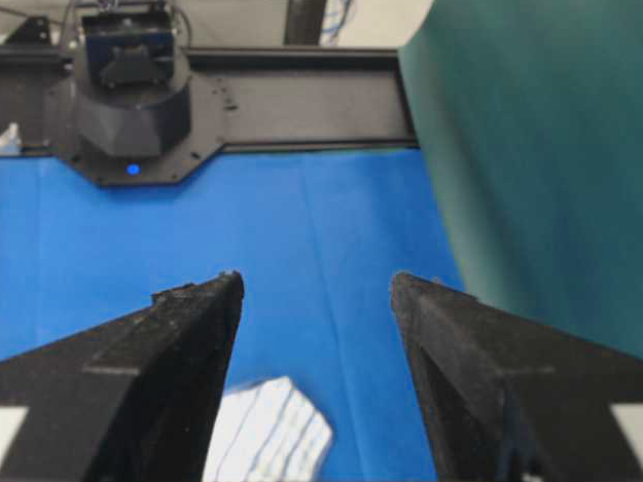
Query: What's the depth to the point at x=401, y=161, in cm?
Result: 71.8 centimeters
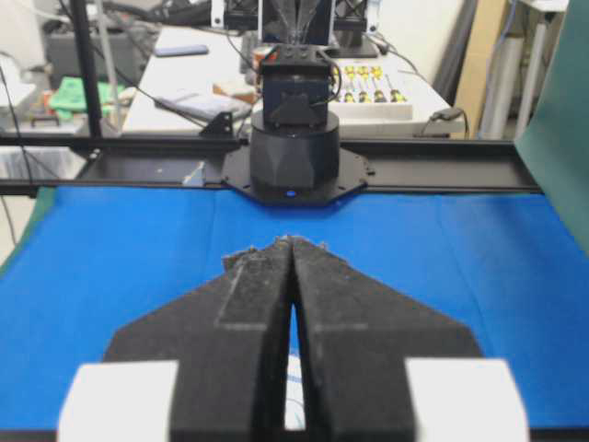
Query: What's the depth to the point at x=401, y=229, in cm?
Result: 60.0 centimeters
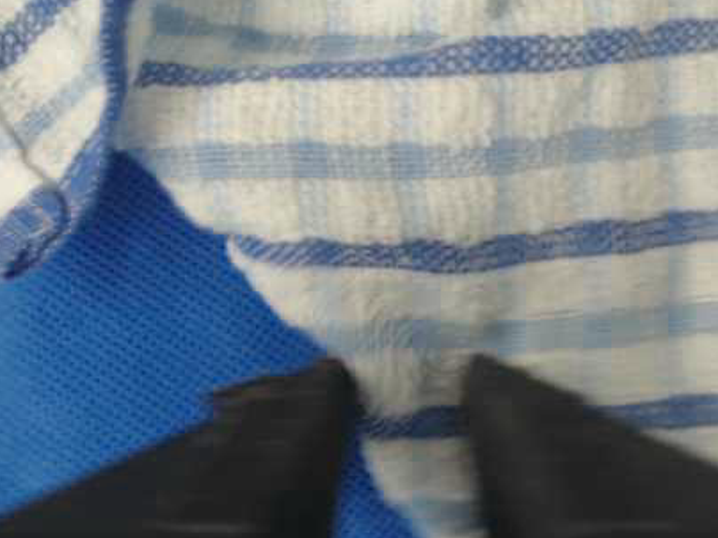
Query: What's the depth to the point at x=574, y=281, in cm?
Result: 17.5 centimeters
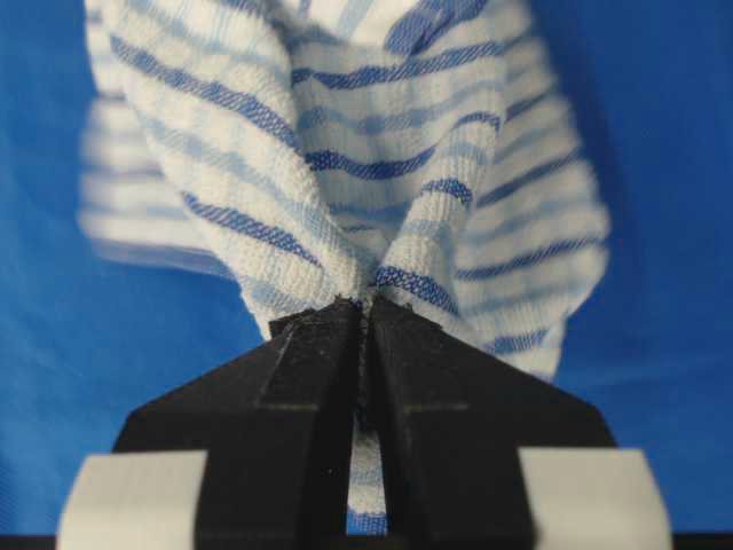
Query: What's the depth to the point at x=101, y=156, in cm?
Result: 25.9 centimeters
